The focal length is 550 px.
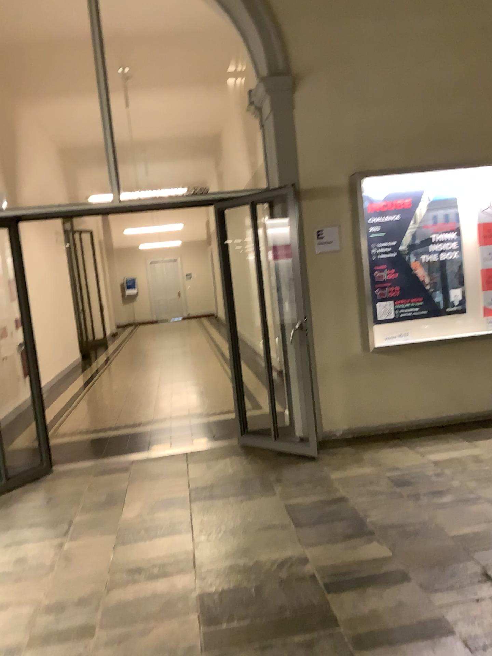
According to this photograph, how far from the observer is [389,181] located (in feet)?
14.9

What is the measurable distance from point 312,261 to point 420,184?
3.62ft

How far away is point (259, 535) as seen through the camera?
10.2 feet

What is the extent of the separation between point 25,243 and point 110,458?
6.47 ft

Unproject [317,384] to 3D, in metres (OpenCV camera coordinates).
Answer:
(0.62, 0.54, 4.67)

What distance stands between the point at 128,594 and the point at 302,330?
2420 millimetres

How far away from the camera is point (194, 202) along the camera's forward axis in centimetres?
455

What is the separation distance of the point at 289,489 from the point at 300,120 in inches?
115

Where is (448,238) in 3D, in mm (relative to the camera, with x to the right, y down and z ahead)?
(1744, -707, 4676)

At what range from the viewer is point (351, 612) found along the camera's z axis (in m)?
2.36

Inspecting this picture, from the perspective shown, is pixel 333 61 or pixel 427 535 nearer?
pixel 427 535

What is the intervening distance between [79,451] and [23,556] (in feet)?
5.70

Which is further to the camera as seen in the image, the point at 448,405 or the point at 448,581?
the point at 448,405

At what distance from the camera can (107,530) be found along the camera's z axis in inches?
133

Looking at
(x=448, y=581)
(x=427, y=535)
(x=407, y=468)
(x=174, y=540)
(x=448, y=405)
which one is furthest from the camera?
(x=448, y=405)

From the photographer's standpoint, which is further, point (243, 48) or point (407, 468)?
point (243, 48)

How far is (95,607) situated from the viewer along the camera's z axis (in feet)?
8.43

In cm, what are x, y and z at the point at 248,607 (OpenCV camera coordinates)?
(2, 129, 246)

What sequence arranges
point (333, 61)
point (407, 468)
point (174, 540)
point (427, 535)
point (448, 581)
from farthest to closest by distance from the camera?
point (333, 61)
point (407, 468)
point (174, 540)
point (427, 535)
point (448, 581)

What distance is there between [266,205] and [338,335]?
49.6 inches

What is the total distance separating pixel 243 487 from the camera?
151 inches

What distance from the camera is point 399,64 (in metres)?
4.55

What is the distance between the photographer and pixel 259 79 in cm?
450
